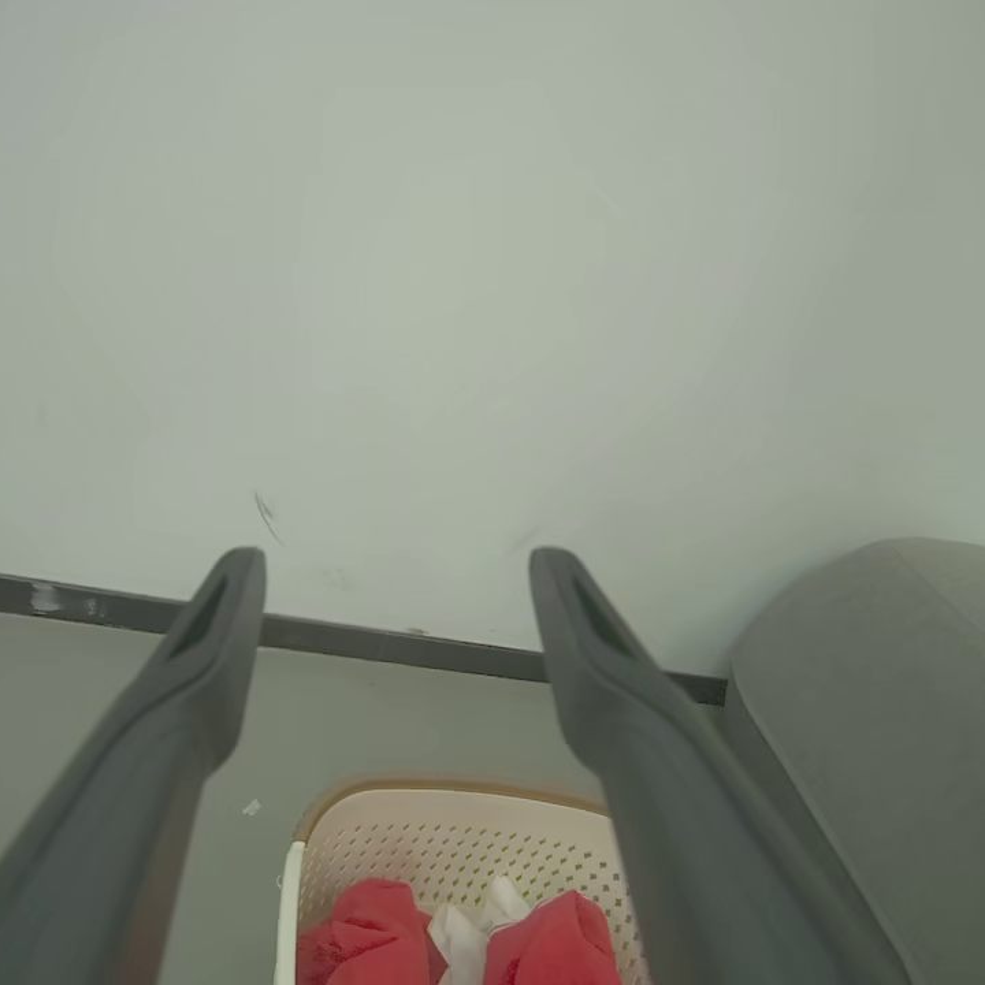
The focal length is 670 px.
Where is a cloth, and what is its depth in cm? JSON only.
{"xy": [553, 948], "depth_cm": 41.2}
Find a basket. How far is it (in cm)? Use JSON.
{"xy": [438, 836], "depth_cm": 47.9}
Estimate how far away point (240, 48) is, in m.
0.417
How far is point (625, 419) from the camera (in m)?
0.599
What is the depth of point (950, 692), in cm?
51.6
